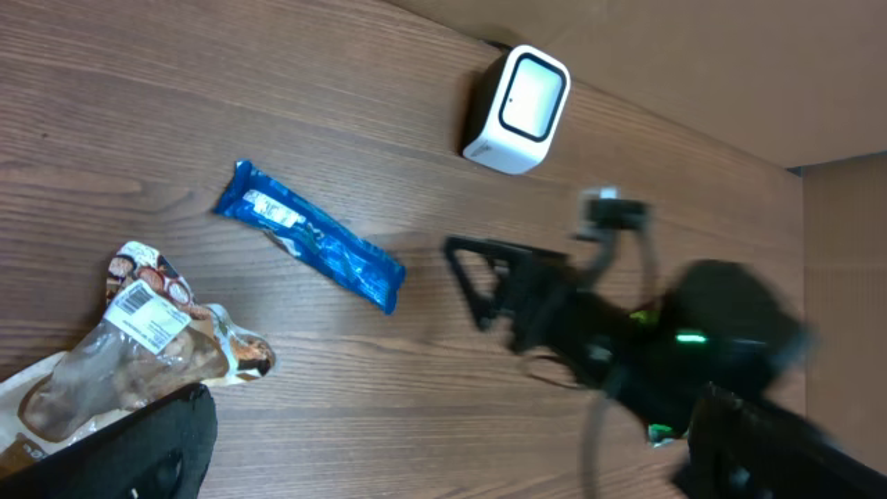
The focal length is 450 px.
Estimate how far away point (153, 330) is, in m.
0.326
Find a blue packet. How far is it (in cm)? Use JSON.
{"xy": [259, 203], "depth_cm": 39.8}
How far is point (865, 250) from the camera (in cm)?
83.8
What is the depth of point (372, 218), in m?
0.484
